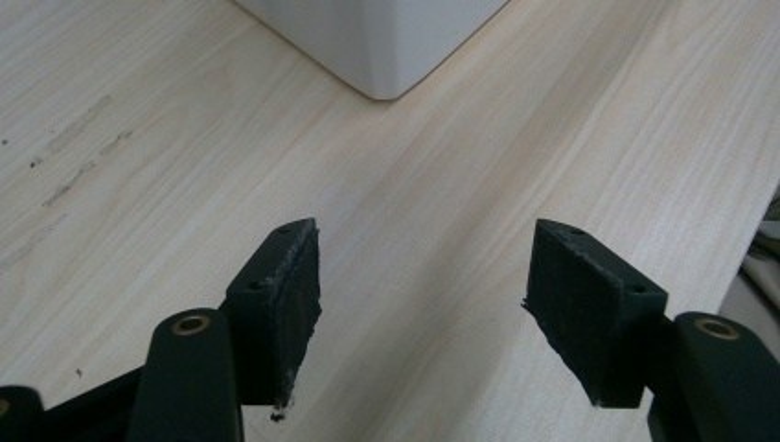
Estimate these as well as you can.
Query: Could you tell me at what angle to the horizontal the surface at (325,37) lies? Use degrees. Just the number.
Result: 88
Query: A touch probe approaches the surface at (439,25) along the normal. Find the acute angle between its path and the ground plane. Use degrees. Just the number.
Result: 0
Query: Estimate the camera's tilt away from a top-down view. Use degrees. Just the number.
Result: 21
